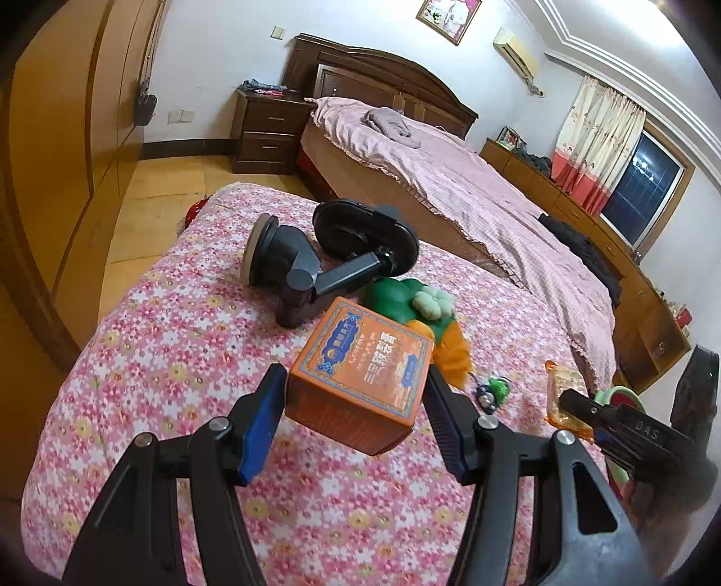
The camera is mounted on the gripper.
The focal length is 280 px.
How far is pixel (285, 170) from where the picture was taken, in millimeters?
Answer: 1619 mm
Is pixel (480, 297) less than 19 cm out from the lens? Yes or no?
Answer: no
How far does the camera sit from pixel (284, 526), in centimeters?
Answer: 11.2 cm
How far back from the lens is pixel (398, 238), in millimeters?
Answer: 259 mm
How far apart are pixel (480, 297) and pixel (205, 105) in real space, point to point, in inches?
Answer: 75.6 in
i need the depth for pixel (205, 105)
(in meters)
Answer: 1.259 m
